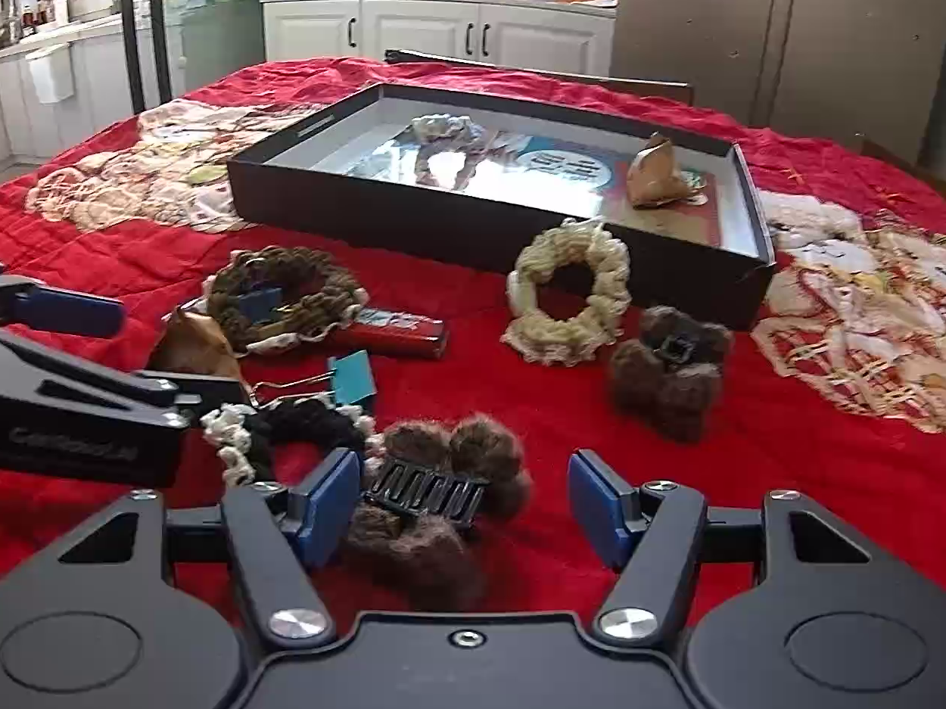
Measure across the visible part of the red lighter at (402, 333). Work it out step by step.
Physical span ~ 4.6 cm
Edges: (342, 328), (447, 337)
Apparent span = sqrt((447 - 342)**2 + (337 - 328)**2) = 105 px
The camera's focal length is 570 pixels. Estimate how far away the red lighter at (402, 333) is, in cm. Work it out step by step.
Depth = focal length * physical span / apparent span = 570 * 4.6 / 105 = 25.0 cm
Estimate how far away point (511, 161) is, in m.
0.422
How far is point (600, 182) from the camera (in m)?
0.400
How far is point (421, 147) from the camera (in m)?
0.440
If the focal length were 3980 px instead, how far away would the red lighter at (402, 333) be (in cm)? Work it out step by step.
Depth = focal length * physical span / apparent span = 3980 * 4.6 / 105 = 174.4 cm
